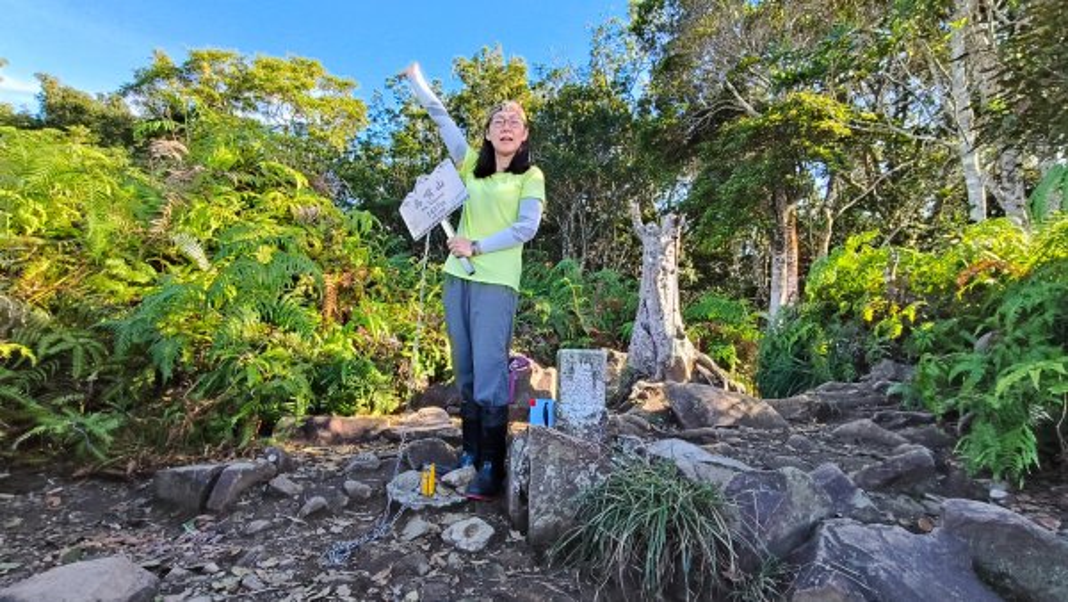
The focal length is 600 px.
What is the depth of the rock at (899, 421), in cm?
345.3
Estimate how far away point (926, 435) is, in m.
3.111
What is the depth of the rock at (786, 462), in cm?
287.9
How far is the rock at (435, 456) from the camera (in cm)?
302.4
